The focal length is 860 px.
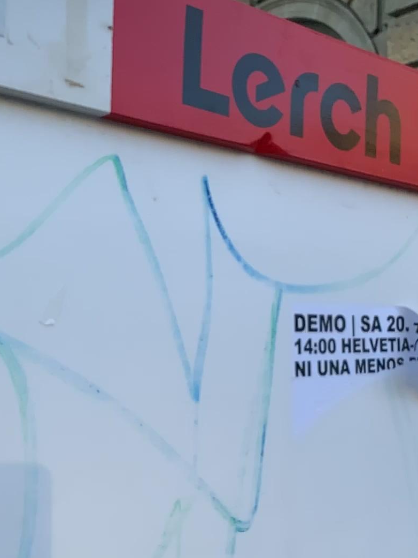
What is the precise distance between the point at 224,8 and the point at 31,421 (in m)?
0.43

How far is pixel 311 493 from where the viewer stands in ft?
3.08

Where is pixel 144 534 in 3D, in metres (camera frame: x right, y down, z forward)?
(-0.06, 0.23, 0.79)

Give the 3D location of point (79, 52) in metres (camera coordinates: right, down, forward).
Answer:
(-0.11, -0.20, 0.75)

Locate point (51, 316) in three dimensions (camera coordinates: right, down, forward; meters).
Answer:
(-0.13, 0.03, 0.74)

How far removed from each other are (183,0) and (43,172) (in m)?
0.22

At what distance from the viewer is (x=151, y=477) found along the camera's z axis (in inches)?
31.5

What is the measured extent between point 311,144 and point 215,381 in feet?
0.93

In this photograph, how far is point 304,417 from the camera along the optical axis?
0.94 metres

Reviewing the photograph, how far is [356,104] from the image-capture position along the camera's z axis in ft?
3.26

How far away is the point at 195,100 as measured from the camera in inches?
33.4

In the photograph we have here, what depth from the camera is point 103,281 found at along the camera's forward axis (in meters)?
0.78

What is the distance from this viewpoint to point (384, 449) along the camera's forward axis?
1.03 metres

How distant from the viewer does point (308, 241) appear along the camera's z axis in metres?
0.96

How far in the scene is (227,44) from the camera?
2.82ft
